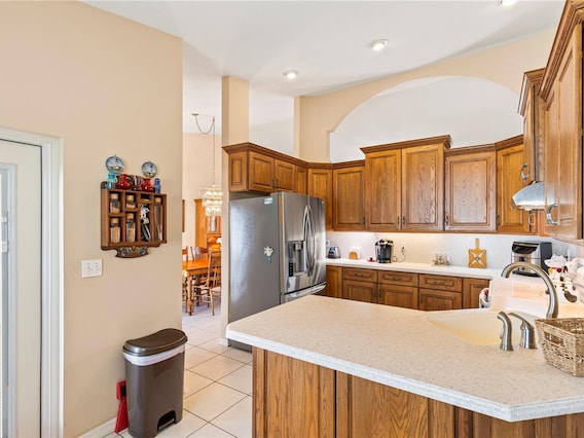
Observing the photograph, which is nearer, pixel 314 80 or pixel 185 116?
pixel 314 80

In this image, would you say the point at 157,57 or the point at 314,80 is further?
the point at 314,80

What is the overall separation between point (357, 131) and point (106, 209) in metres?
3.55

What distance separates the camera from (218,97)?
14.5 ft

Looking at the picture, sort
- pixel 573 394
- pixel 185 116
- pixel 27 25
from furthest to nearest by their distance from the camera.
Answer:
pixel 185 116
pixel 27 25
pixel 573 394

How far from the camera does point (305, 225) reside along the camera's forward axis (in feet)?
11.5

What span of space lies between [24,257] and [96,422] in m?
1.24

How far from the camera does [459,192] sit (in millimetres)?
3452

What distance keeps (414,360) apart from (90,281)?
7.09 ft

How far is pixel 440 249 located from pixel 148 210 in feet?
11.0

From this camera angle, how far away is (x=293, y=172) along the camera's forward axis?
408 centimetres

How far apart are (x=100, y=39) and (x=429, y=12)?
8.48ft

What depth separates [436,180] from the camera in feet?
11.7

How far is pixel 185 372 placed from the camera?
302 centimetres

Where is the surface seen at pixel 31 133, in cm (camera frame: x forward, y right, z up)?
(196, -161, 53)

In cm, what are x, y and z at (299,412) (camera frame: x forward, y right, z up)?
(131, 4, -84)

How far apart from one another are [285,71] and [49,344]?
3.35m

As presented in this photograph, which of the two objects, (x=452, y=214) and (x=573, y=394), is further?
(x=452, y=214)

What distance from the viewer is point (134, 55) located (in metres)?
2.45

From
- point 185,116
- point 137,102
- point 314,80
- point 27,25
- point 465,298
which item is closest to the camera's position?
point 27,25

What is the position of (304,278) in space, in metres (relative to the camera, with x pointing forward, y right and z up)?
(3.46, 0.15, -0.67)

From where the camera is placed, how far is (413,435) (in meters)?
1.06

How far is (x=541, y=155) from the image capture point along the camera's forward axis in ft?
5.52
